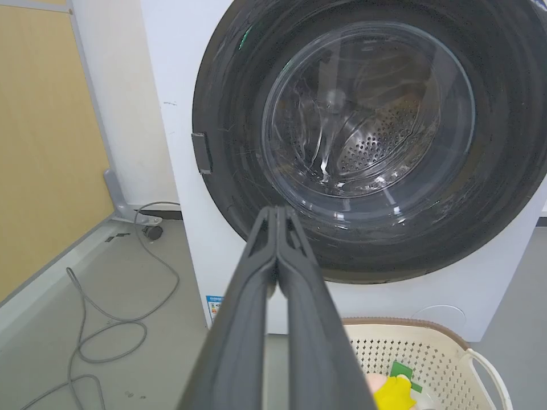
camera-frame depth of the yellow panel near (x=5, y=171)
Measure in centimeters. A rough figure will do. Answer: 69 centimeters
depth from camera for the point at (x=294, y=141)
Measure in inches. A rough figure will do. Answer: 18 inches
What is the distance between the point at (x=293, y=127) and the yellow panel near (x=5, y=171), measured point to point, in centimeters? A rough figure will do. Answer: 75 centimeters
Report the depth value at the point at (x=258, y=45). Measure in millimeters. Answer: 340 millimeters
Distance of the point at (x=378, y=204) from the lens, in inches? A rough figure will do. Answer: 19 inches
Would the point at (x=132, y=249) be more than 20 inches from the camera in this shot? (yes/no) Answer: Yes
